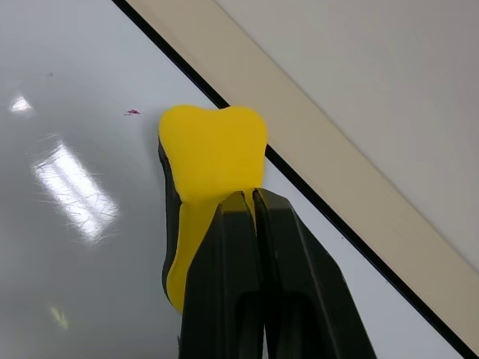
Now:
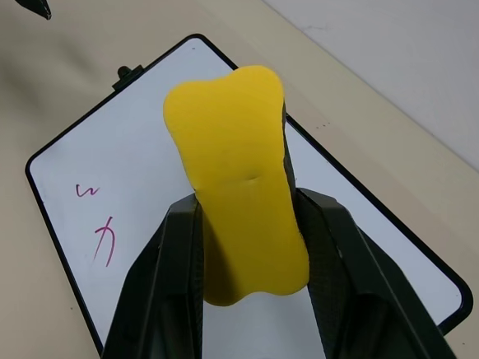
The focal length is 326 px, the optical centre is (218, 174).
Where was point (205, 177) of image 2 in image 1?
moved
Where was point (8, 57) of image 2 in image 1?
out of view
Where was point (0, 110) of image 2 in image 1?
out of view
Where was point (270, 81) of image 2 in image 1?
moved
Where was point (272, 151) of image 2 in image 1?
moved
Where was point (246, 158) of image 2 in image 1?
moved
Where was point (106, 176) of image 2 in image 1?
out of view
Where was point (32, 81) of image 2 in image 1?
out of view
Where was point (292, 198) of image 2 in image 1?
on the gripper
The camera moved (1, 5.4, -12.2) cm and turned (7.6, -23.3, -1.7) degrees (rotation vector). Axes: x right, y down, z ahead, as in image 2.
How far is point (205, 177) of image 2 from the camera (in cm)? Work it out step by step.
In image 1: it moved, so can't triangulate
Depth by eye ≈ 8.8 cm
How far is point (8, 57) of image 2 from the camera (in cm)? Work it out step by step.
In image 1: out of view, so can't triangulate
Depth by eye ≈ 34.7 cm
